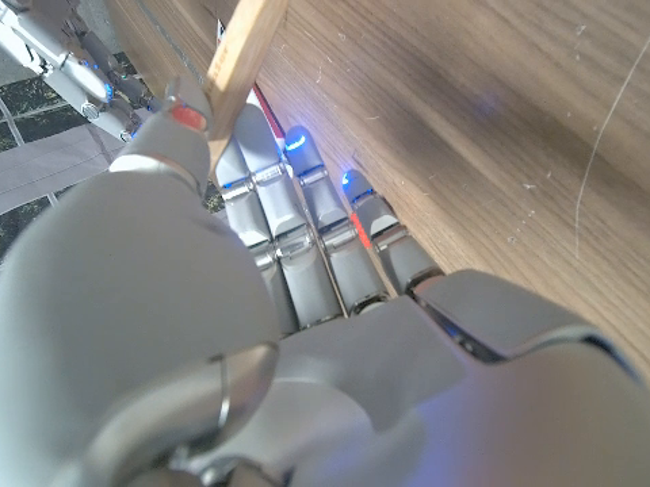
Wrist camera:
Find the distance between the point at (503, 196) and the camera. Tell me briefly.
Answer: Approximately 0.204 m.
Of the point at (259, 81) and the point at (547, 48), which sits deeper in the scene? Tell me briefly.
Answer: Farther: the point at (259, 81)
Which is further off, the point at (440, 226) or the point at (569, 92)? Tell me briefly.
Answer: Farther: the point at (440, 226)
Estimate depth: the point at (439, 56). Tell me briefly.
Answer: Estimated at 0.197 m.
What is the Euclidean distance between the point at (503, 196) and the point at (547, 48)? Tell me briefly.
Answer: They're about 0.077 m apart.
How much distance separates the camera from the point at (509, 91)? Tell me briefly.
Answer: The point at (509, 91) sits about 0.176 m away.
